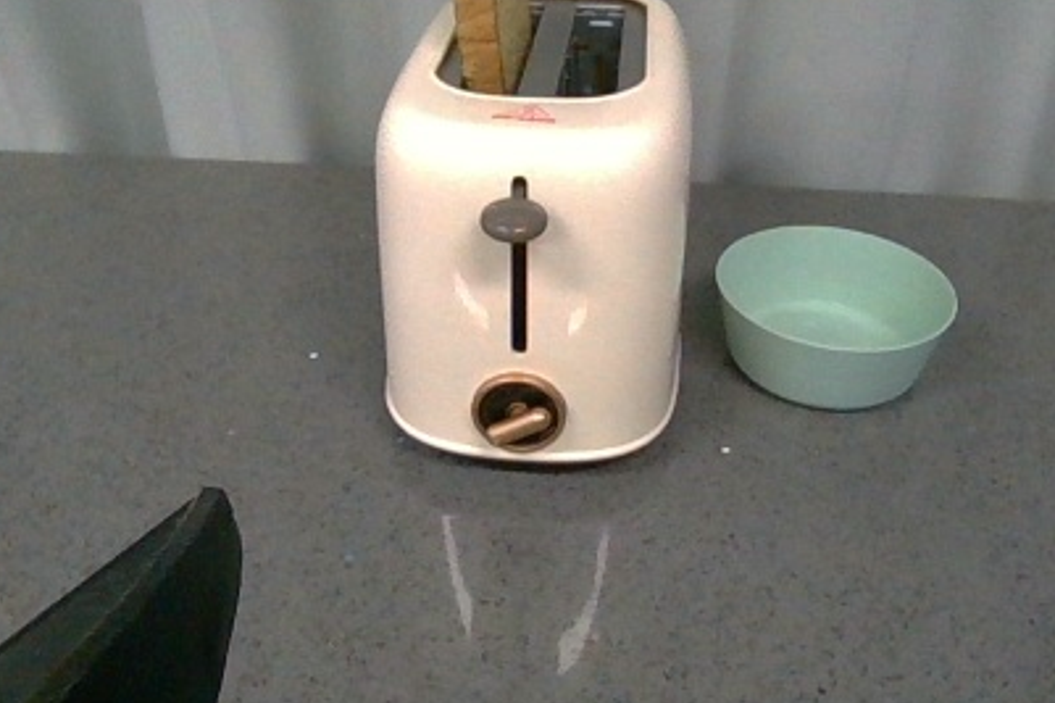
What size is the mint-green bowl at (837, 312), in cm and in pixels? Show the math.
True span ≈ 11.2 cm
Edges: (724, 318), (953, 318)
Span in the image = 953 − 724 = 229 px
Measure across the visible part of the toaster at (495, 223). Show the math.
True span ≈ 12.2 cm
Edges: (380, 223), (685, 223)
Span in the image = 685 − 380 = 305 px
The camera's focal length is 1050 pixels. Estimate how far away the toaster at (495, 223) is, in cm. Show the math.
Depth = focal length × true span / span in the image = 1050 × 12.2 / 305 = 42.0 cm
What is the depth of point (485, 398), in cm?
43.6
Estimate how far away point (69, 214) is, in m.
0.690
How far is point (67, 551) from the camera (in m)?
0.427
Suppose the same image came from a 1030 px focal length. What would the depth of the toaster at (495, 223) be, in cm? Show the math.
Depth = focal length × true span / span in the image = 1030 × 12.2 / 305 = 41.2 cm
